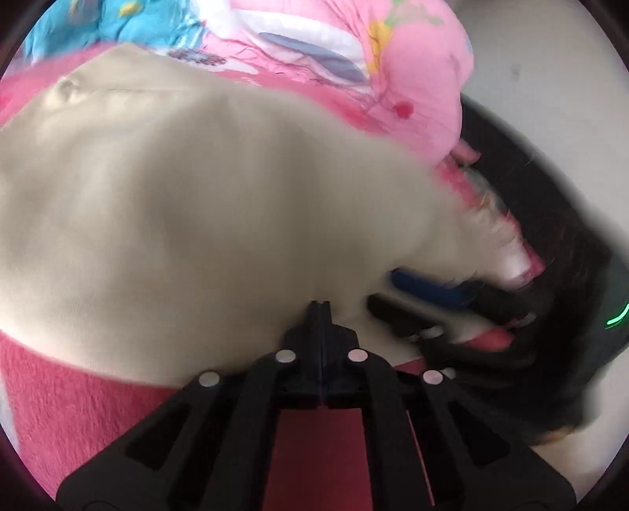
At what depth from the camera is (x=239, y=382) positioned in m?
0.071

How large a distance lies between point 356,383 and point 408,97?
1.697 feet

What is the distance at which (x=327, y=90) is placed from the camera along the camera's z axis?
15.73 inches

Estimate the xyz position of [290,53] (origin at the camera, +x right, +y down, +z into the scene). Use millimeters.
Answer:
(-47, -365, 326)

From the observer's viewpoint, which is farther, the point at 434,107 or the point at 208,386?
the point at 434,107

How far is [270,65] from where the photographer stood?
340 mm

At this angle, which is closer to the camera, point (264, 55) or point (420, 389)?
point (420, 389)

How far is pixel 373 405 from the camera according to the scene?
56 millimetres

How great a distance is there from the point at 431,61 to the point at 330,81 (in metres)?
0.208

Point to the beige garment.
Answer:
(177, 204)

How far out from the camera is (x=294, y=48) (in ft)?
1.033

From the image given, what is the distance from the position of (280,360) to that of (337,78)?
49.8cm

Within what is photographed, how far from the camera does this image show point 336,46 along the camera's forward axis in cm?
31.4

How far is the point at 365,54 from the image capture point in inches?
13.29

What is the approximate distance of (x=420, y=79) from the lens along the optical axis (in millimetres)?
345

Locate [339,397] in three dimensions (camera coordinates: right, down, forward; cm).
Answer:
(0.7, 4.6, 6.8)

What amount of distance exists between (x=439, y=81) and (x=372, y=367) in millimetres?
495

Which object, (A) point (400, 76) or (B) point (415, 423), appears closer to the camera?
(B) point (415, 423)
